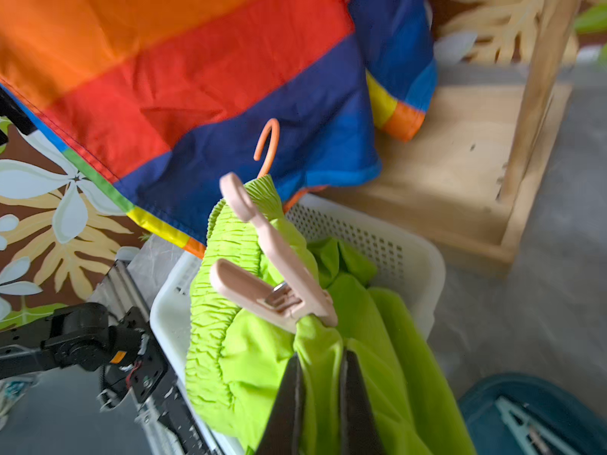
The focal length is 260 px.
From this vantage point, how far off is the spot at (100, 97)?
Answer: roughly 20.0 cm
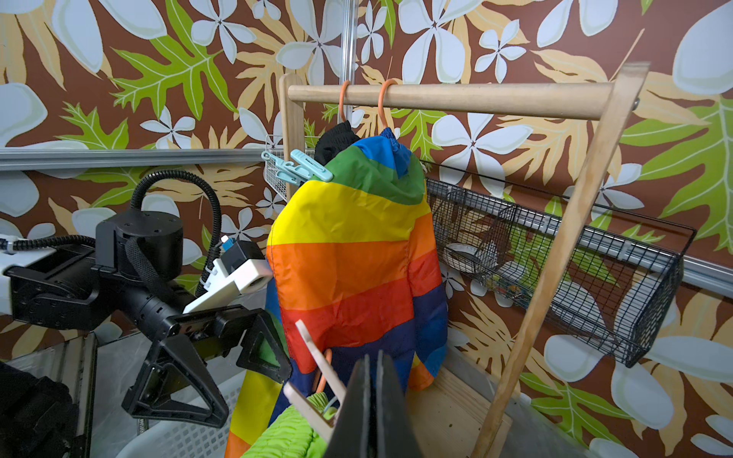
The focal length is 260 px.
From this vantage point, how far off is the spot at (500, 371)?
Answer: roughly 64.3 cm
